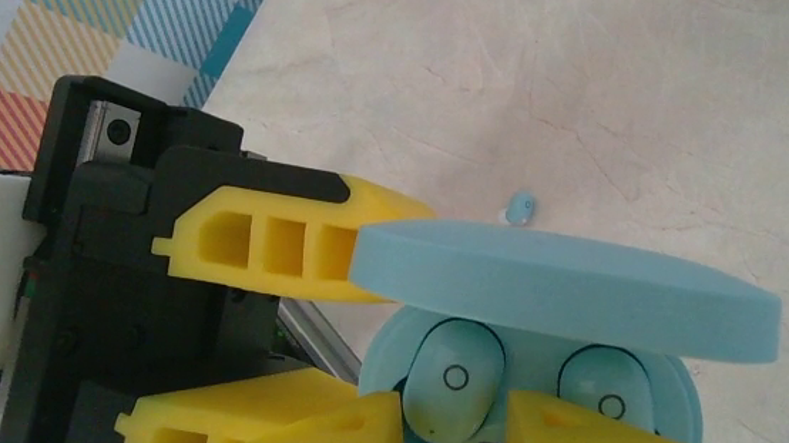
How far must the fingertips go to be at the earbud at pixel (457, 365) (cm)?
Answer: 1.0
